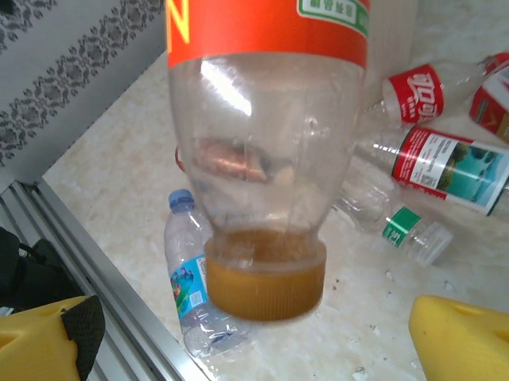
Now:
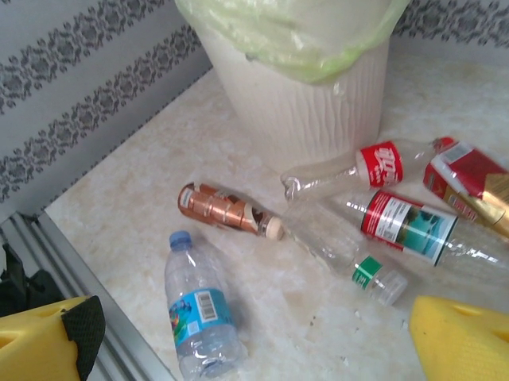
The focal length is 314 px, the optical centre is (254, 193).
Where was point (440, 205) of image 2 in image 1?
[493, 140]
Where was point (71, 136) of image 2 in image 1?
[61, 95]
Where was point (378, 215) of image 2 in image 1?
[415, 156]
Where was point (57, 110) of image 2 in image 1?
[40, 65]
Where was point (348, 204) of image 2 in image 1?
[376, 146]
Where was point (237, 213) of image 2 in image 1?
[244, 165]
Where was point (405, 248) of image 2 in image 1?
[448, 195]
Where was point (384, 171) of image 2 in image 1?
[420, 103]
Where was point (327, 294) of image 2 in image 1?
[351, 253]
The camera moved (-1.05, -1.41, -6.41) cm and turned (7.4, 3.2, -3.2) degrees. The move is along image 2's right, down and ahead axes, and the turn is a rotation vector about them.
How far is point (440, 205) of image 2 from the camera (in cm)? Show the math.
Match in image 1: (493, 140)
Lens distortion: small
Corrected for the turn = (493, 140) rotated by (-7.4, -3.2, 3.2) degrees = (465, 195)
Disparity in x = 465 - 440 = 25 px
Pixels from centre = 465 - 254 = 211 px
Depth = (focal length * move right - pixels from centre * move ahead) / disparity = (314 * (-1.05) - 211 * (-6.41)) / 25 = (-329.7 - (-1352.51)) / 25 = 1022.81 / 25 = 40.9 cm
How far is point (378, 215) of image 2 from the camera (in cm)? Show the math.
Match in image 1: (415, 156)
Lens distortion: small
Corrected for the turn = (415, 156) rotated by (-7.4, -3.2, 3.2) degrees = (393, 205)
Disparity in x = 393 - 378 = 15 px
Pixels from centre = 393 - 254 = 139 px
Depth = (focal length * move right - pixels from centre * move ahead) / disparity = (314 * (-1.05) - 139 * (-6.41)) / 15 = (-329.7 - (-890.99)) / 15 = 561.29 / 15 = 37.4 cm
